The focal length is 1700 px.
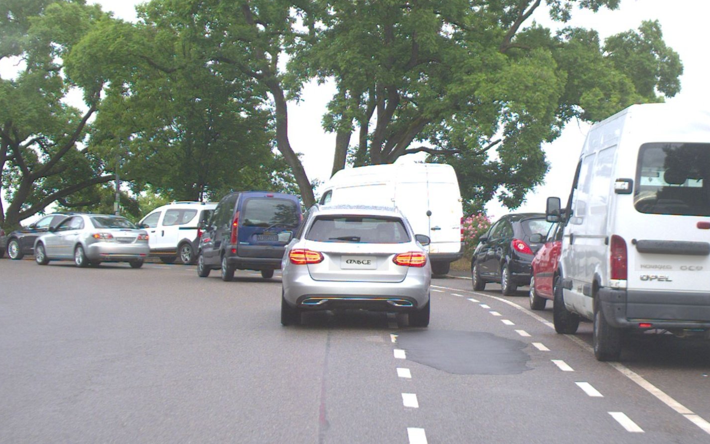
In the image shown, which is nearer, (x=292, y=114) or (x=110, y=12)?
(x=292, y=114)

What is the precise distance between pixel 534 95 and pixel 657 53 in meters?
7.58

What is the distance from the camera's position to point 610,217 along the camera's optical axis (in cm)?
1636

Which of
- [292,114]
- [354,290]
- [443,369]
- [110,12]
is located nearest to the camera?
[443,369]

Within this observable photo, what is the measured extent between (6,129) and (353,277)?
4021 centimetres

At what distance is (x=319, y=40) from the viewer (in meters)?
46.8

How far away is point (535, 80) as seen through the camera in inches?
1703

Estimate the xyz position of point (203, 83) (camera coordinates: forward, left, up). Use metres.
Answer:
(56.48, 5.01, 4.55)

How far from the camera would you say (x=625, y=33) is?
55001 mm

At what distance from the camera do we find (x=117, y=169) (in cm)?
6669

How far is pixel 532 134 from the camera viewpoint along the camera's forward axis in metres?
43.8

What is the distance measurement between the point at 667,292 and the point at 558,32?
113 feet

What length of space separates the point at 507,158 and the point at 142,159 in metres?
17.2

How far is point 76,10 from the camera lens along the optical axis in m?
58.8

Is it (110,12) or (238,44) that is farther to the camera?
(110,12)

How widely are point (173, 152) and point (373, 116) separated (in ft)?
45.4

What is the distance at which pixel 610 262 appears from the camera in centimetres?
1622

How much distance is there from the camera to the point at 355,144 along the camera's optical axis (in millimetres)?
53214

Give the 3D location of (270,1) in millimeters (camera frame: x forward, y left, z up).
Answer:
(54791, 2723, 7057)

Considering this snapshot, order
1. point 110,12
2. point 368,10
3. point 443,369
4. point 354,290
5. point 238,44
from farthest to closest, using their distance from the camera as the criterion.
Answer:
point 110,12
point 238,44
point 368,10
point 354,290
point 443,369

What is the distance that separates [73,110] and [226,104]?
49.7 feet

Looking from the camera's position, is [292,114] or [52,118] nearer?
[292,114]

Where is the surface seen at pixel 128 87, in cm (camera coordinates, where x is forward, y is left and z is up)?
(5659, 752, 442)
